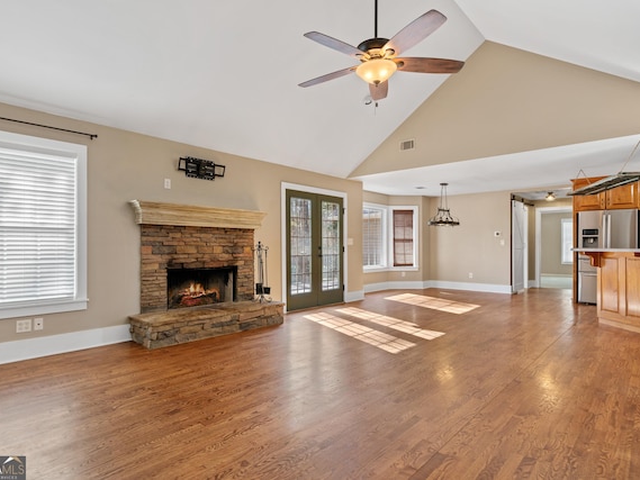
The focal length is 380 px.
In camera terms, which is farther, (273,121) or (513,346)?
(273,121)

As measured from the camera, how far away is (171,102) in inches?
175

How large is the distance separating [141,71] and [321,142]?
2989 mm

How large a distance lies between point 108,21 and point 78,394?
314 cm

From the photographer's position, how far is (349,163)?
7166 mm

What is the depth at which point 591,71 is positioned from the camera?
16.3 ft

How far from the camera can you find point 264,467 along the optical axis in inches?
79.6

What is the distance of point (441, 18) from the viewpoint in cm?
246

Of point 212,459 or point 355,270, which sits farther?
point 355,270

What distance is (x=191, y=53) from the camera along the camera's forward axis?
12.8 feet

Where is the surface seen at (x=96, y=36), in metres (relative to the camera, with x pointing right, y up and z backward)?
(-2.01, 1.82, -3.40)

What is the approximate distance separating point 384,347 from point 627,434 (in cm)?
228

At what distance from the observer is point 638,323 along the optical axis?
5.06m

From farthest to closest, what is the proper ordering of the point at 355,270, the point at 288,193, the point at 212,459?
1. the point at 355,270
2. the point at 288,193
3. the point at 212,459

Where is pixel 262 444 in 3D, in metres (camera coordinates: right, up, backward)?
(-0.34, -1.21, -2.25)

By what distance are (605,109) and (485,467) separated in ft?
15.9

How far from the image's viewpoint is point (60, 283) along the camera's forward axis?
4.13m

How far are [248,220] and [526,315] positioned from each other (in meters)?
4.77

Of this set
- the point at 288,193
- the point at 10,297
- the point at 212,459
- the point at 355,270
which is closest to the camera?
the point at 212,459

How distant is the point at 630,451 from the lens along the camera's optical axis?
7.18 ft

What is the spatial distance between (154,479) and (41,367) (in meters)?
2.55

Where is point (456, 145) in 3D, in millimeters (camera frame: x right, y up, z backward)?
(2161, 1505, -6139)
